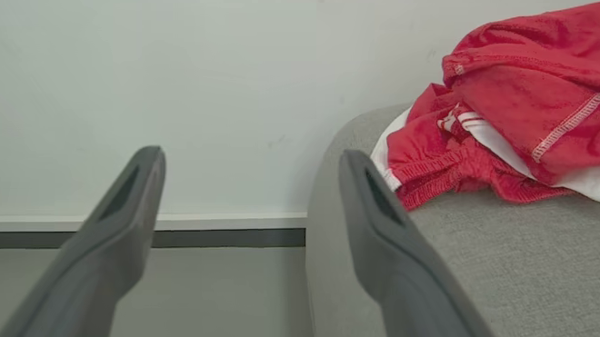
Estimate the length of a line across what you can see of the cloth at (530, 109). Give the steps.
Real size ≈ 13.8 cm
Edges: (517, 18), (544, 198)
Apparent size = √((544 - 517)² + (198 - 18)²) = 182 px
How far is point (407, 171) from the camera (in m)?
0.34
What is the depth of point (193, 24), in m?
0.59
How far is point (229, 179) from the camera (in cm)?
71.7
